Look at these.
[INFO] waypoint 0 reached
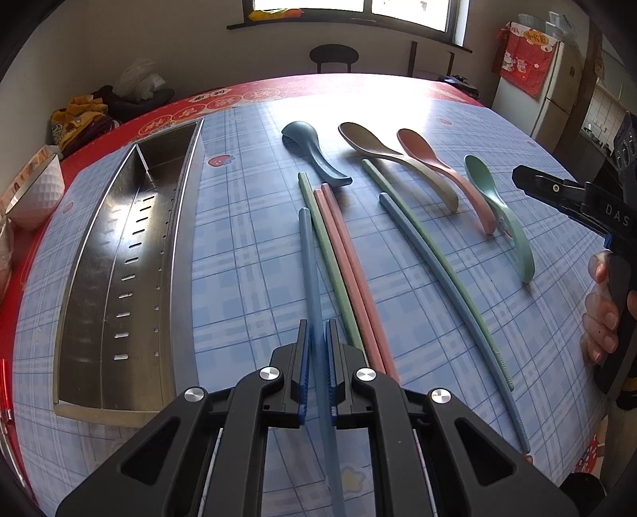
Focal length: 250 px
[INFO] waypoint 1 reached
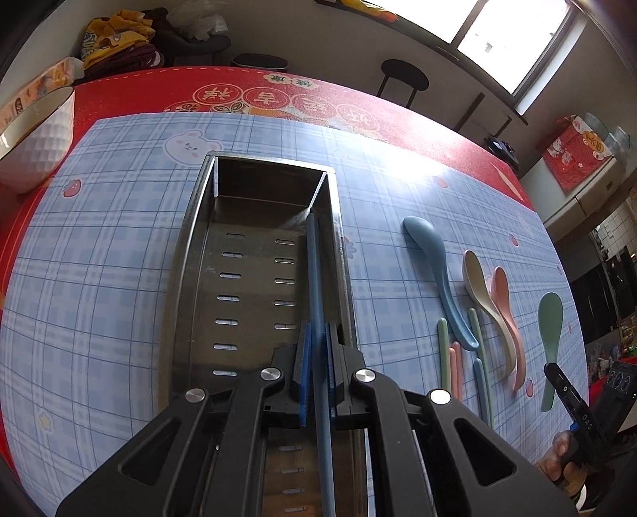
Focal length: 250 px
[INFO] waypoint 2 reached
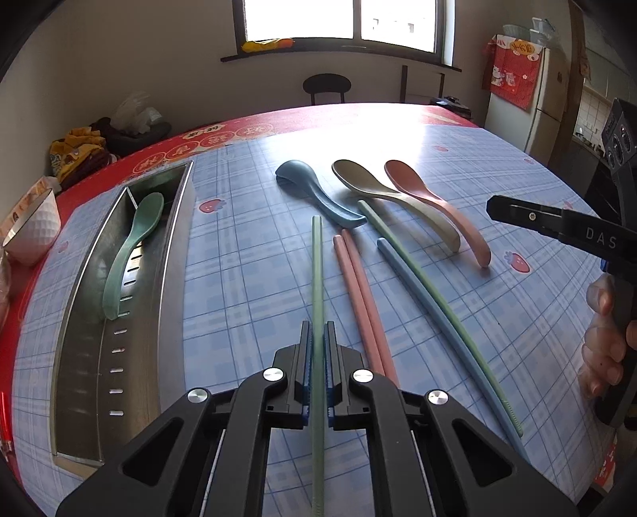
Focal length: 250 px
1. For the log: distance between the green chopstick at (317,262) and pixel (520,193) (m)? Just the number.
0.323
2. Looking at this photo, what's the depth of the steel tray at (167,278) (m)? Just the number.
0.126
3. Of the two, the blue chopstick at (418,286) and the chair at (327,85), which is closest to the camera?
blue chopstick
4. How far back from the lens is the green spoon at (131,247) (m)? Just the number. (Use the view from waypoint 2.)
0.170
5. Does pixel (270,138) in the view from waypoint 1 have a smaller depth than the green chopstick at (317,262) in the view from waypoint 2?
no
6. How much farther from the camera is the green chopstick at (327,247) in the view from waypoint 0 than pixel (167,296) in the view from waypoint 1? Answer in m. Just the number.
0.057
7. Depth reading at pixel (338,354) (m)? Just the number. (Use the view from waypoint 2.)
0.092
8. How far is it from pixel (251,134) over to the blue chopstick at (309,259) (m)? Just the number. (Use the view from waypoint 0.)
0.206
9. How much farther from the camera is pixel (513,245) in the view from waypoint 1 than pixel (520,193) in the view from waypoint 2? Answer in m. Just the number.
0.061
